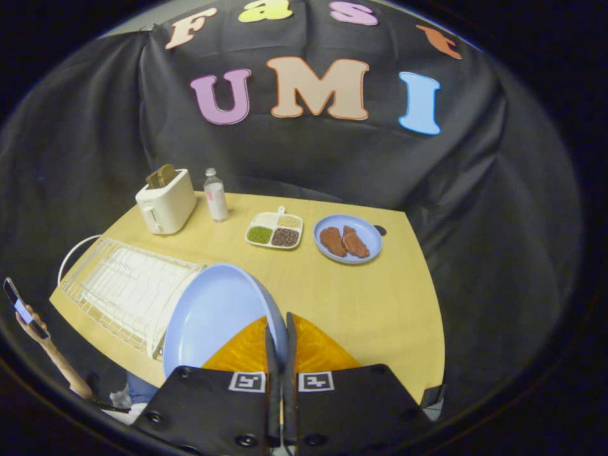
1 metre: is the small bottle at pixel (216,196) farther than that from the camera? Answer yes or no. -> No
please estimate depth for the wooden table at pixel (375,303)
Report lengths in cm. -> 44.8 centimetres or so.
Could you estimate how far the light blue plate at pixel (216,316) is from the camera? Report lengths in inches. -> 7.7 inches from the camera.
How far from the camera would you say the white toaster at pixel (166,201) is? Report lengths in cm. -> That's 54.5 centimetres.
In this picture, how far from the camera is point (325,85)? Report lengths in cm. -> The depth is 60.9 centimetres.
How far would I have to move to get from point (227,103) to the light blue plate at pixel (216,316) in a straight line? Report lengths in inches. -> roughly 37.3 inches
